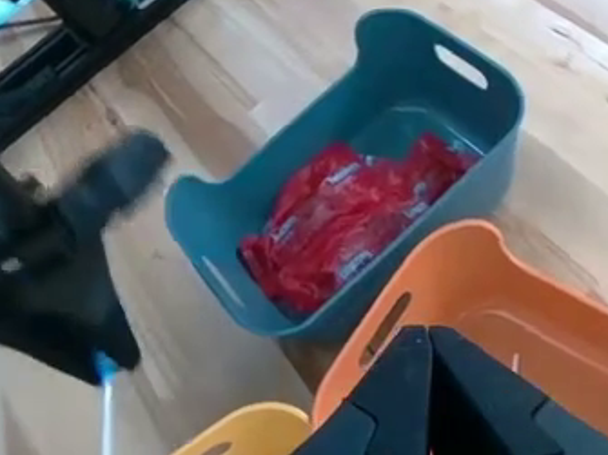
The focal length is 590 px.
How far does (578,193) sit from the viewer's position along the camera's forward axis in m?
0.357

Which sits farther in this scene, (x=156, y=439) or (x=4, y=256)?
(x=156, y=439)

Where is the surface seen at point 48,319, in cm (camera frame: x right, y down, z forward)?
(-11.8, 4.4, 29.1)

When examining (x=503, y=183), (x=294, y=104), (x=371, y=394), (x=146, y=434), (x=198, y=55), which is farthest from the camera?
(x=198, y=55)

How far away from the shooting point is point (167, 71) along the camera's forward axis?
56.6cm

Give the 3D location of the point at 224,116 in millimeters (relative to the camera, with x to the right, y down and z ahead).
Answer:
(-64, -92, 510)

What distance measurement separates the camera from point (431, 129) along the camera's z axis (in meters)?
0.416

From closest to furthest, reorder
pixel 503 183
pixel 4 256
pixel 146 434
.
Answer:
pixel 4 256
pixel 503 183
pixel 146 434

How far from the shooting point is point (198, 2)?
59.5cm

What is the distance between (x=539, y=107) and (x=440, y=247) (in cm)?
16.4

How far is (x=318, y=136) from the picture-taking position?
42.2cm

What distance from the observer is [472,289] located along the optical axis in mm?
324

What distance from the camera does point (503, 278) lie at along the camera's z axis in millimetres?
309

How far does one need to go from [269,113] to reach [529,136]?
0.209m

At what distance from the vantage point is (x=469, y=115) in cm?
39.1

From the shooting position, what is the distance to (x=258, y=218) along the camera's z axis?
42.7 centimetres

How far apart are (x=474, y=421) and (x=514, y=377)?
0.038 feet

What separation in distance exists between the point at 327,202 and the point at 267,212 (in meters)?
0.048

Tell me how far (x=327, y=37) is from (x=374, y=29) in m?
0.120

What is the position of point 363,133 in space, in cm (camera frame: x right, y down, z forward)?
(4.5, -6.9, 43.6)

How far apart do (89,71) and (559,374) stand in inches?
19.98

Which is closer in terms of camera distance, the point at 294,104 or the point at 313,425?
the point at 313,425
